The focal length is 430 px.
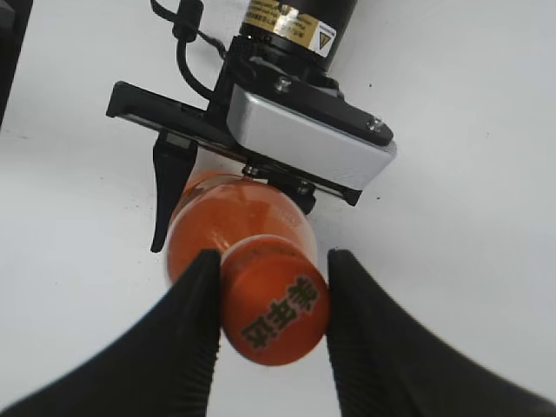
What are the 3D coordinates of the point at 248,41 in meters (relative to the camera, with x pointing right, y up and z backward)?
(-0.017, 0.081, -0.228)

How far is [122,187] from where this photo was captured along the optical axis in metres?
0.33

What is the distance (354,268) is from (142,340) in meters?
0.05

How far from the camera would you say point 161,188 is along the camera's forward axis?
25.2cm

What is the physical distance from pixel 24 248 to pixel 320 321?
29.3 cm

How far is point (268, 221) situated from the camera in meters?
0.15

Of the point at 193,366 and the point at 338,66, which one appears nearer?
the point at 193,366

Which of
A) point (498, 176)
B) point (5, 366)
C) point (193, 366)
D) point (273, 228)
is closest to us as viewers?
point (193, 366)

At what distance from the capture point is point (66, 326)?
0.33m

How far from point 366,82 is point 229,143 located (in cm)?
18.0

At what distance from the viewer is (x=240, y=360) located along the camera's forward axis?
352 mm

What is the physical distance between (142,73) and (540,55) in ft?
1.17

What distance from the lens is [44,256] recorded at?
32.3 cm

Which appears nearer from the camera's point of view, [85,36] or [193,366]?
[193,366]

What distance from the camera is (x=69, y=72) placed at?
0.32m

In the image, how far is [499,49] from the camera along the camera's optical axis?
392 mm

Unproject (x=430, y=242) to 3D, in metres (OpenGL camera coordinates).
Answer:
(0.135, -0.045, -0.382)

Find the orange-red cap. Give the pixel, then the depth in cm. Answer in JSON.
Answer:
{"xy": [277, 313], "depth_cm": 10.3}
